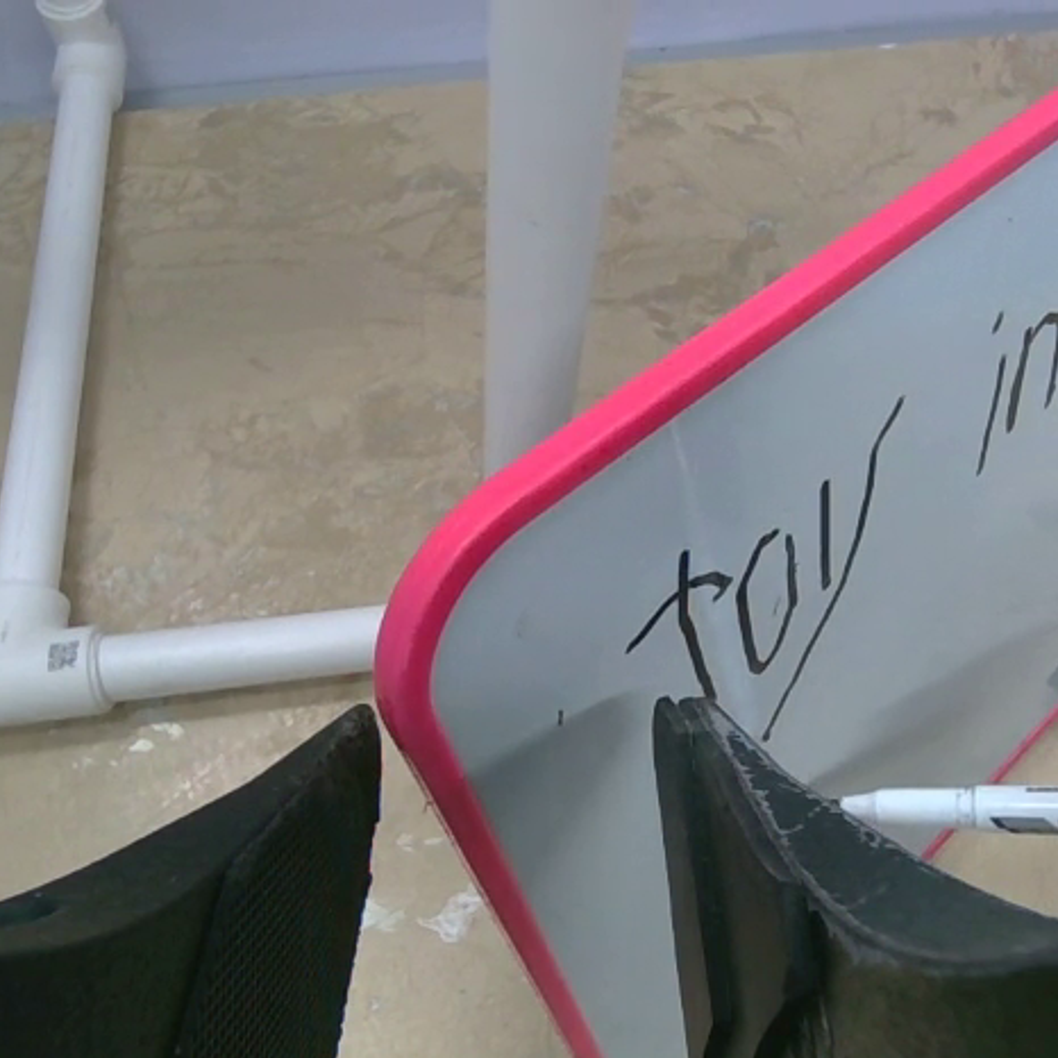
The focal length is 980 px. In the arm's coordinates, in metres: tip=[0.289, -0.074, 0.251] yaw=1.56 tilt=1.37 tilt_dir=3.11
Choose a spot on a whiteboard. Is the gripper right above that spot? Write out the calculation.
Whiteboard: at (870, 516)
Where the gripper would land: (534, 713)
Gap right in the image ≈ 0.064 m
Gap up in the image ≈ 0.047 m
Image right, in the arm's axes = (cos(yaw), sin(yaw)) = (cos(1.56), sin(1.56)) = (0.011, 1.000)
Image up, in the arm's axes = (-sin(yaw), cos(yaw)) = (-1.000, 0.011)
Move = gap right × image right + gap up × image up = 0.064 × (0.011, 1.000) + 0.047 × (-1.000, 0.011) = (-0.046, 0.065) m
Goal = tip + move = (0.289, -0.074) + (-0.046, 0.065) = (0.243, -0.009) m
Length of the move = √((-0.046)² + 0.065²) = 0.080 m
Lined up (within 0.02 m)? 0.080 ≥ 0.02, so no
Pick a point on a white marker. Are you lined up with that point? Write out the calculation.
White marker: at (1056, 811)
Where the gripper would land: (534, 713)
Gap right in the image ≈ 0.103 m
Gap up in the image ≈ -0.003 m
Image right, in the arm's axes = (cos(yaw), sin(yaw)) = (cos(1.56), sin(1.56)) = (0.011, 1.000)
Image up, in the arm's axes = (-sin(yaw), cos(yaw)) = (-1.000, 0.011)
Move = gap right × image right + gap up × image up = 0.103 × (0.011, 1.000) + (-0.003) × (-1.000, 0.011) = (0.004, 0.103) m
Goal = tip + move = (0.289, -0.074) + (0.004, 0.103) = (0.293, 0.029) m
Length of the move = √(0.004² + 0.103²) = 0.103 m
Lined up (within 0.02 m)? 0.103 ≥ 0.02, so no
